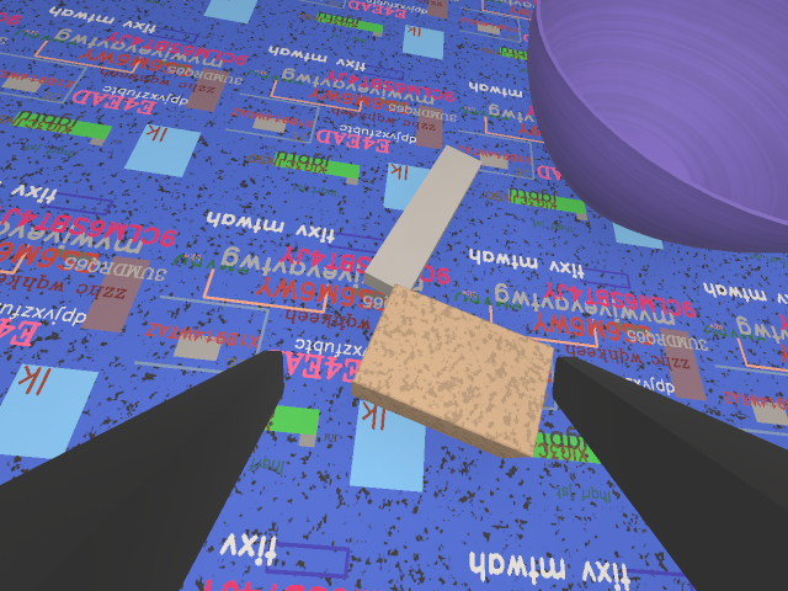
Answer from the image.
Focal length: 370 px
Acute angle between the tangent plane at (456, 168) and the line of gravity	90 degrees
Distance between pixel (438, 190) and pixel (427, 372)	141 mm
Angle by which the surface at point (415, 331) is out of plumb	90 degrees
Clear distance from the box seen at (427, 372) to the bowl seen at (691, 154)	92 mm
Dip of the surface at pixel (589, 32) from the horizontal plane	54 degrees
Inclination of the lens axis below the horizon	65 degrees
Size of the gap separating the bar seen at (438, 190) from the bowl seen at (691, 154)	43 mm
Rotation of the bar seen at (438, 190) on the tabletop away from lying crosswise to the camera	63 degrees
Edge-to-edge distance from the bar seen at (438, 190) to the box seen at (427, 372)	8 mm
